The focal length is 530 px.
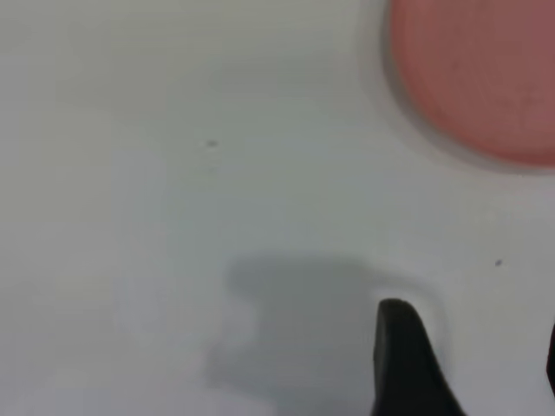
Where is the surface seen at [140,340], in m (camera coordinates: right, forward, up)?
(-0.101, 0.377, -0.089)

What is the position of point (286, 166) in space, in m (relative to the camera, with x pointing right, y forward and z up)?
(0.002, 0.385, 0.035)

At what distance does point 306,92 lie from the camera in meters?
0.391

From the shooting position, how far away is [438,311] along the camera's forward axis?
0.361 metres

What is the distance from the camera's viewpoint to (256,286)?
0.375m

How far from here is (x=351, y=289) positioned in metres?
0.368

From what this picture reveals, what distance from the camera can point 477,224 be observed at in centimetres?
36.6

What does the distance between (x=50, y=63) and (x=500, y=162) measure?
34.2cm

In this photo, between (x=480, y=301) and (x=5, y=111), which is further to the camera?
(x=5, y=111)

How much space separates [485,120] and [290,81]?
0.141 metres

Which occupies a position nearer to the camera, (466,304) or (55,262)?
(466,304)

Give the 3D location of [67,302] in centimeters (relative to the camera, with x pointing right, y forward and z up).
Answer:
(-15.6, 38.6, -6.4)

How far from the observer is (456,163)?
1.225 ft

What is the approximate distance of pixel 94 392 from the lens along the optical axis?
0.375 m

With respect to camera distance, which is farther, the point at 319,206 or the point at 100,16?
the point at 100,16

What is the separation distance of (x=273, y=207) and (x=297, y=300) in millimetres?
68

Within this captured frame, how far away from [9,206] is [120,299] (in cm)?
11.2

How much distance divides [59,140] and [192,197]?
4.42 inches

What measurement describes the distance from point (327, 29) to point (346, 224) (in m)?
0.146

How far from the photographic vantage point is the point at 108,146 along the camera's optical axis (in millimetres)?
399

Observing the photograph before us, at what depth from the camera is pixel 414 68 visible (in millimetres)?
382
